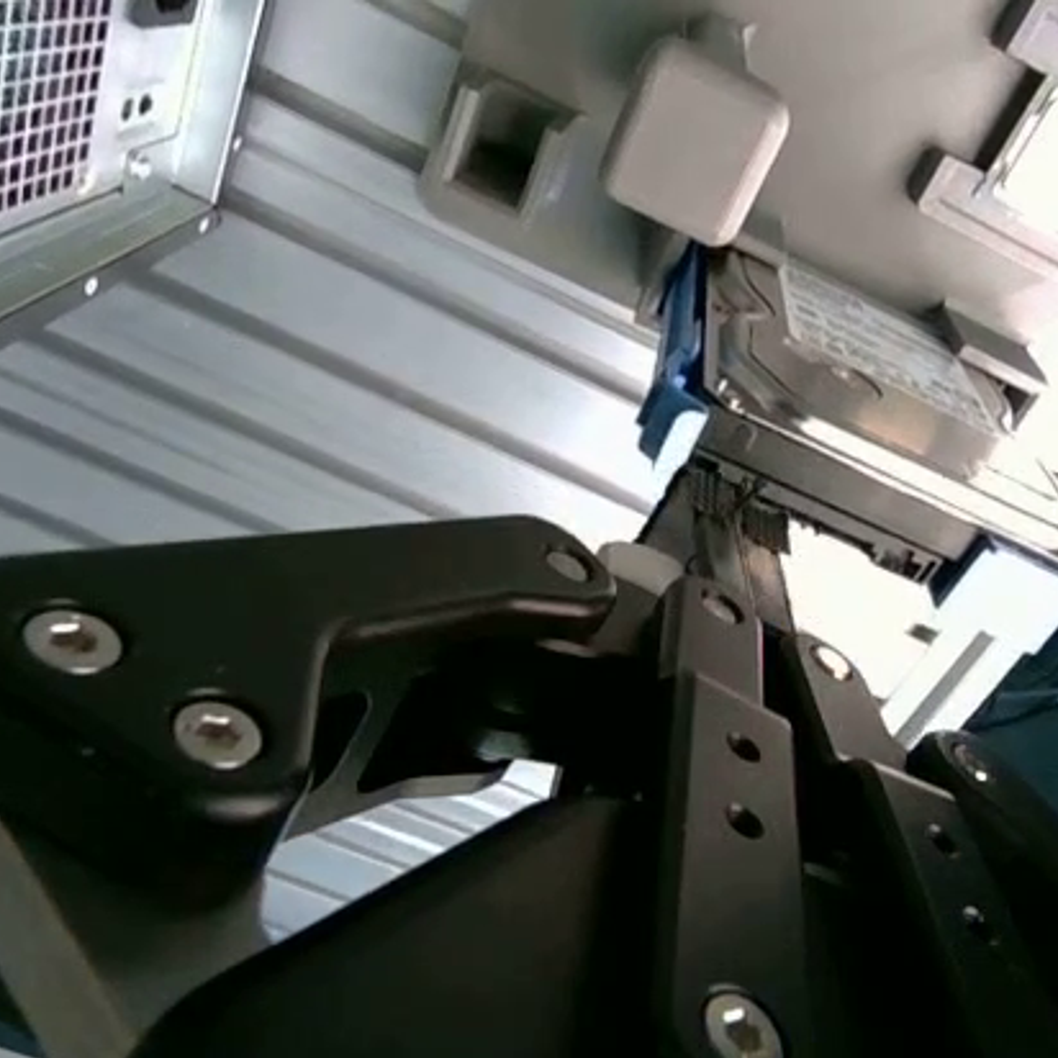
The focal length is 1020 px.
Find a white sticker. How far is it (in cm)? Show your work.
Location: (858, 335)
Edges: (783, 296), (976, 393)
Span in pixels = √((976 - 783)² + (393 - 296)²) = 216 px
Actual span ≈ 6.1 cm
Depth = focal length × actual span / span in pixels = 1020 × 6.1 / 216 = 28.8 cm
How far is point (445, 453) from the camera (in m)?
0.383
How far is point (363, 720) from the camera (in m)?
0.100
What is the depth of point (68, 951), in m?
0.065
